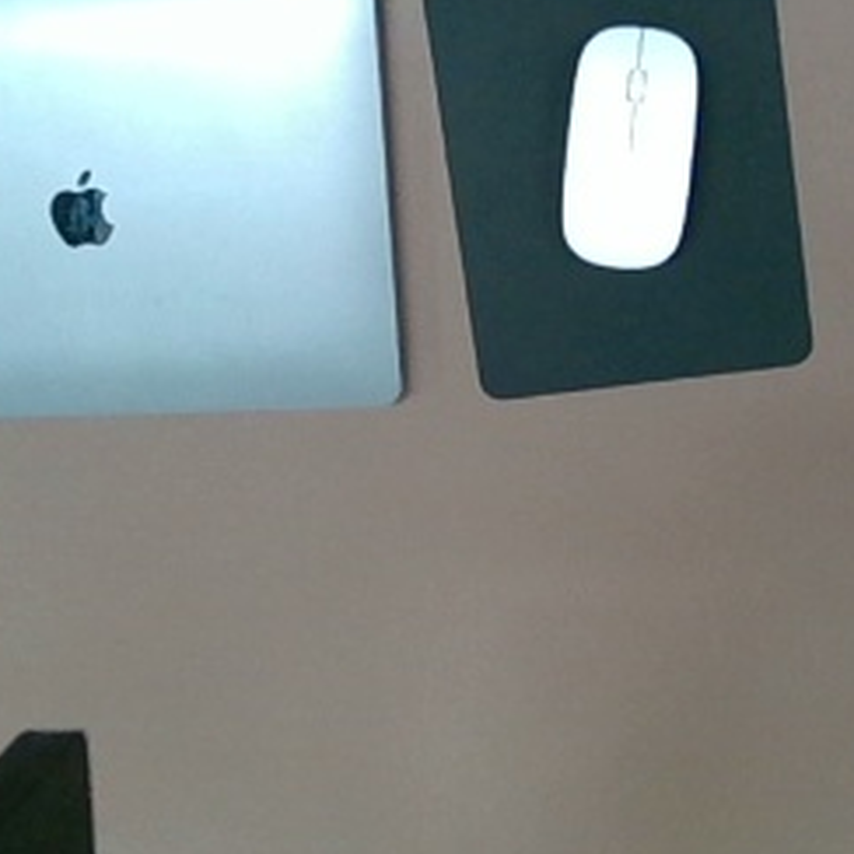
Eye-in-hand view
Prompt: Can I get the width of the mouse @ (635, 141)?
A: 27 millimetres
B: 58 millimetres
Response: B

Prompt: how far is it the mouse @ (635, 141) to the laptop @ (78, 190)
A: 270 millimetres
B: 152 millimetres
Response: A

